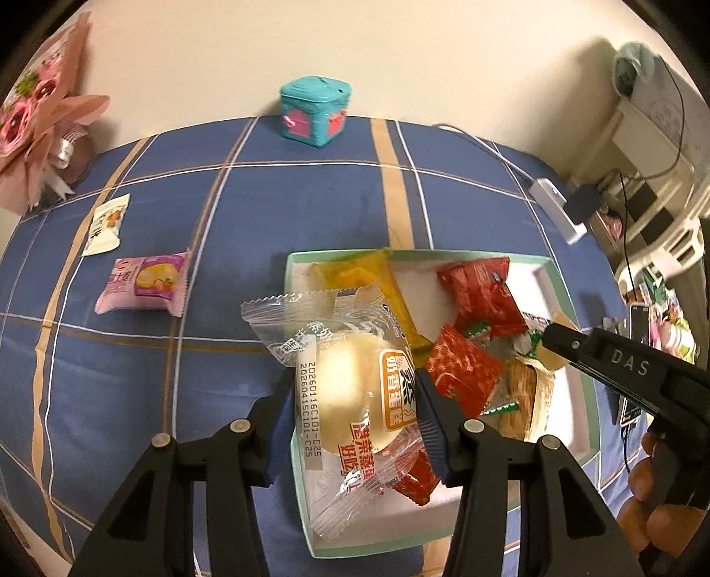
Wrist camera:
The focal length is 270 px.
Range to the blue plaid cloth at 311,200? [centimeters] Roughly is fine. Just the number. 27
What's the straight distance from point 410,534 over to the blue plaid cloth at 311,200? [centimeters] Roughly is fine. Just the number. 33
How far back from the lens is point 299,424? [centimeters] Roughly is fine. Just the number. 10
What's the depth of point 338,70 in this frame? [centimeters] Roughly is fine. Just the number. 30
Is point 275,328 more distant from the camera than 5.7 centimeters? Yes
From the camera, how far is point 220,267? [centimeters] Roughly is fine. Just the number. 23
